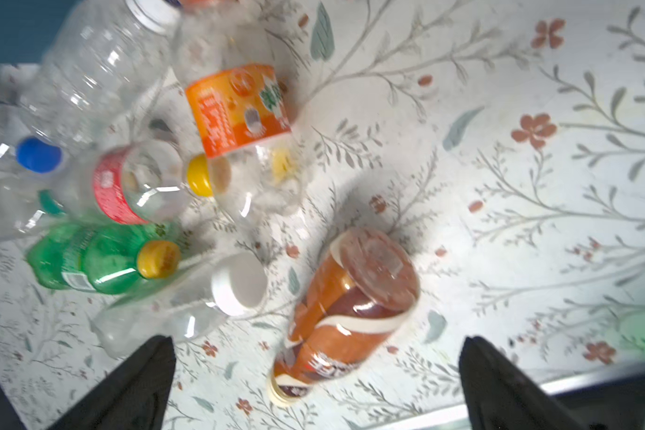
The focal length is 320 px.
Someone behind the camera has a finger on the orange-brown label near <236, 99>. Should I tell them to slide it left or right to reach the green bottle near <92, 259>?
Left.
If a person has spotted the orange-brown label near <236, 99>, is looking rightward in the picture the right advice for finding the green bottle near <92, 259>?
No.
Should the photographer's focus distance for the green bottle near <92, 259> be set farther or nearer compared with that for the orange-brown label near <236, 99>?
Farther.
